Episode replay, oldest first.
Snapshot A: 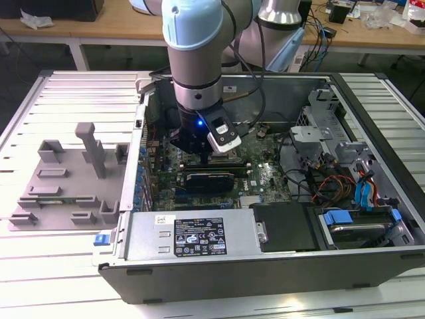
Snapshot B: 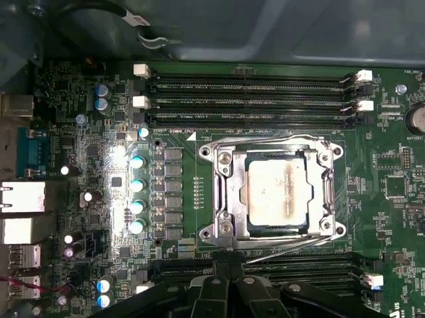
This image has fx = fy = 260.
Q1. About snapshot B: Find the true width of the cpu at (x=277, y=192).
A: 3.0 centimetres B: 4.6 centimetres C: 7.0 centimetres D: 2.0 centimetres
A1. B

